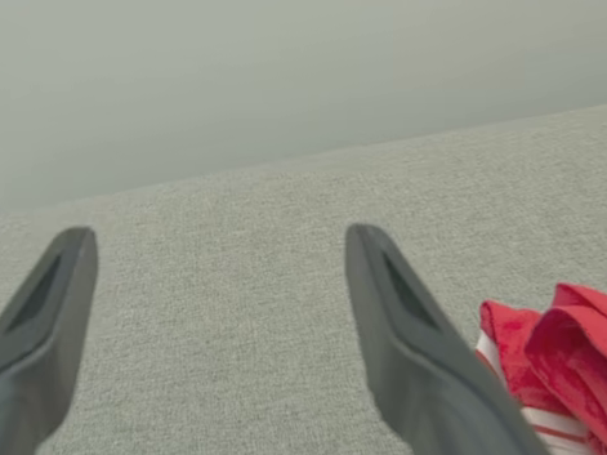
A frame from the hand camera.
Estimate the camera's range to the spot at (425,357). Around 8.5 cm.
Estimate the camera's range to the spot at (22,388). Around 7.2 cm.
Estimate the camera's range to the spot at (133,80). Around 70.5 cm.
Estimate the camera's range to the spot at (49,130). Around 73.2 cm.
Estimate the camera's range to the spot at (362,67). Around 71.9 cm.
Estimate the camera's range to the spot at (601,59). Around 73.5 cm.
